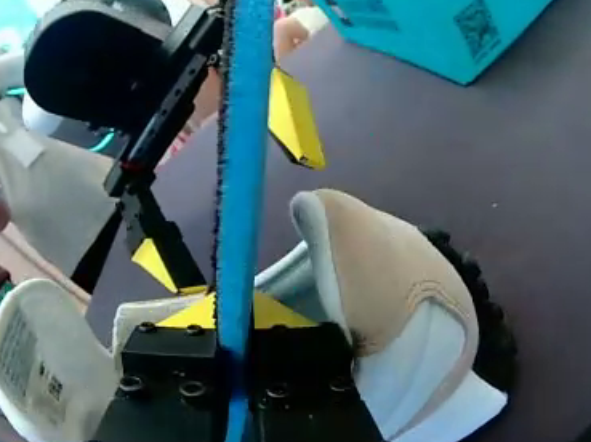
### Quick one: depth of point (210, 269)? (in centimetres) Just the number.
35

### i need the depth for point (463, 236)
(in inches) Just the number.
7

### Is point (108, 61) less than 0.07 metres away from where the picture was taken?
No.

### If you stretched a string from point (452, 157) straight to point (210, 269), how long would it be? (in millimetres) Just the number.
259

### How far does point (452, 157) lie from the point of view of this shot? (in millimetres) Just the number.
228

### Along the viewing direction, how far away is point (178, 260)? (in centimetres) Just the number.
17

